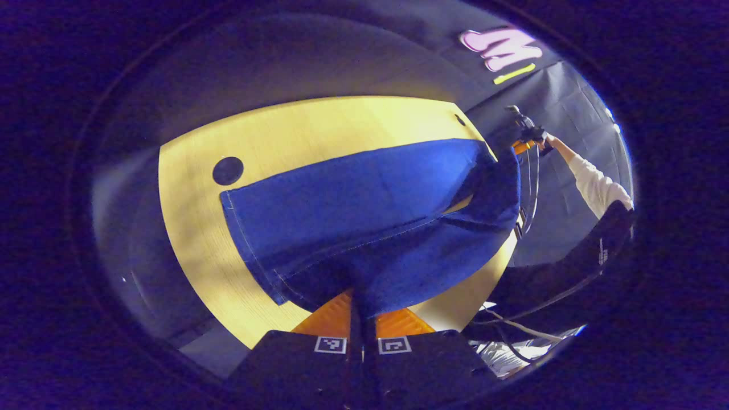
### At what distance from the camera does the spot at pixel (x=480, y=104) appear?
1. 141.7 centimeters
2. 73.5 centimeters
2. 73.5 centimeters

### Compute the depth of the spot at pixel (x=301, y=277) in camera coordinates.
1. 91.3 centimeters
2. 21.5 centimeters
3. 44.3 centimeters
2. 21.5 centimeters

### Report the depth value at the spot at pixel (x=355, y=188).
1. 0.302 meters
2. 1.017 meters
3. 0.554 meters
1. 0.302 meters

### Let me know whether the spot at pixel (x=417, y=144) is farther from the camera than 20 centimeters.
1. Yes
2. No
1. Yes

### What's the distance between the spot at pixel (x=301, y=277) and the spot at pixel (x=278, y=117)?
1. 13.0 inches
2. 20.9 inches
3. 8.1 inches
1. 13.0 inches

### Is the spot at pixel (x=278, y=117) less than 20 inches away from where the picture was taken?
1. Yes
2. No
1. Yes

